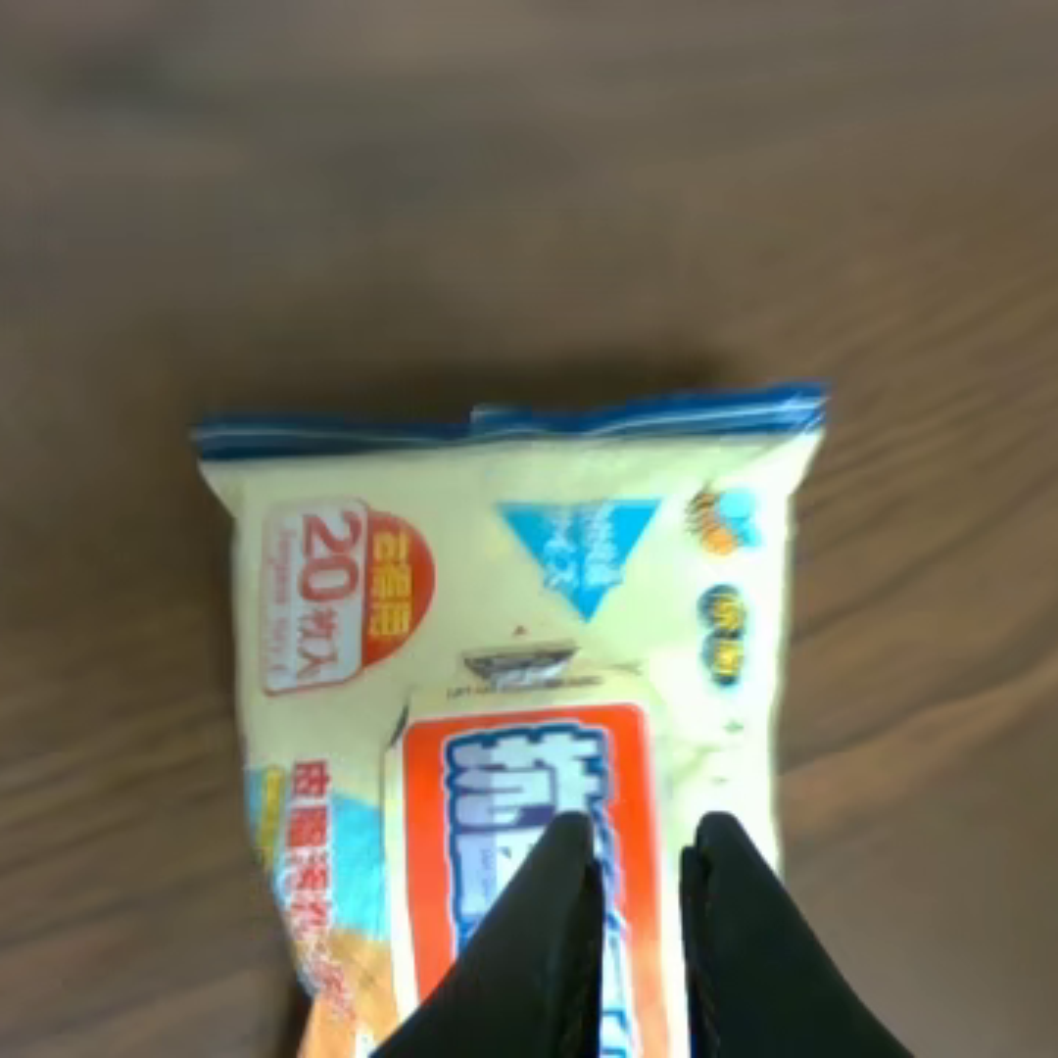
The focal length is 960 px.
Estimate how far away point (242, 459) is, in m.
0.187
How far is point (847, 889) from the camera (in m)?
0.223
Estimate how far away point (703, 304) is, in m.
0.256
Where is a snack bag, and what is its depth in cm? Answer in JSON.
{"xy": [512, 571], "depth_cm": 17.4}
